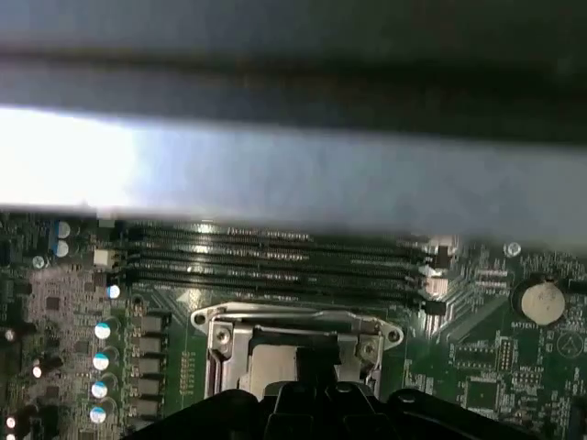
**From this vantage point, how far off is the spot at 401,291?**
~0.175 m

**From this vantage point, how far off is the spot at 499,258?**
~0.175 m

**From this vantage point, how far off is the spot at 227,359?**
~0.177 m

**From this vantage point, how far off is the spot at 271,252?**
~0.177 m

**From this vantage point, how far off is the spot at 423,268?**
~0.170 m

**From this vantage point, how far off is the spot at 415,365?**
~0.179 m

